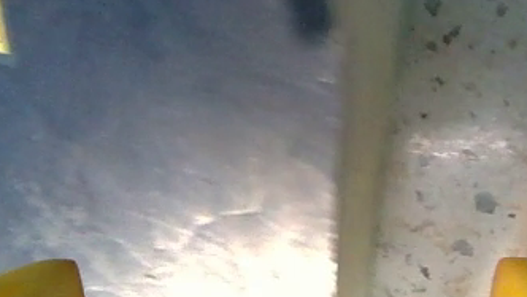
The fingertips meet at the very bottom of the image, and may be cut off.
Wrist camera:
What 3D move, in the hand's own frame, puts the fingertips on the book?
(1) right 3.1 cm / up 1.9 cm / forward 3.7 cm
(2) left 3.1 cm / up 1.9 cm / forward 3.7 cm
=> 2
